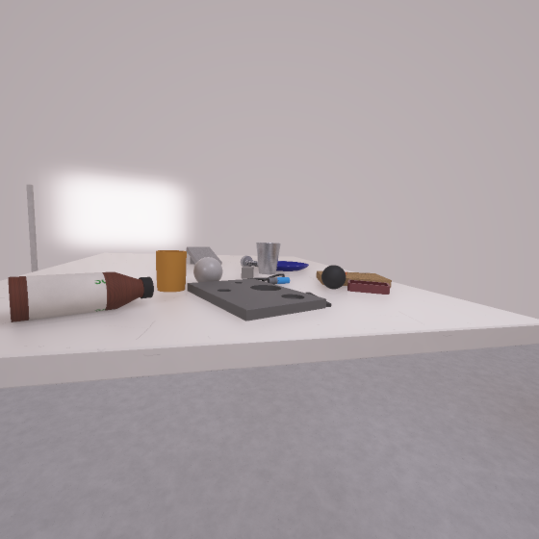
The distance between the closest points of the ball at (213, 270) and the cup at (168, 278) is 0.022 m.
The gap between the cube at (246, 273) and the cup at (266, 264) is 0.063 m.
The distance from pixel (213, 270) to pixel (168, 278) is 0.085 m.
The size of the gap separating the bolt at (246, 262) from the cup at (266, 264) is 0.020 m.
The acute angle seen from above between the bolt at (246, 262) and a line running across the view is 54°.
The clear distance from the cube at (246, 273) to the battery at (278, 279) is 0.065 m.
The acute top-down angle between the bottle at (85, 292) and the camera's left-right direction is 41°.
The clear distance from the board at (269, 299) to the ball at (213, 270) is 0.008 m.
